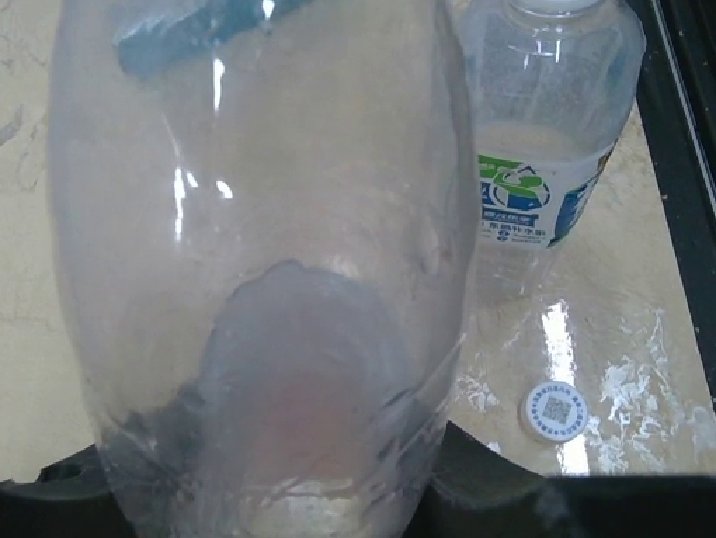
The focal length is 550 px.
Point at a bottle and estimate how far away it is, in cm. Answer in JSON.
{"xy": [551, 38], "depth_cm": 15.7}
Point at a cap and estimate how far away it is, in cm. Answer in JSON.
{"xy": [555, 408], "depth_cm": 26.8}
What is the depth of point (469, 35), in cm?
17.5
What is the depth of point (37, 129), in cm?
41.0
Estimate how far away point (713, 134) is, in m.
0.315
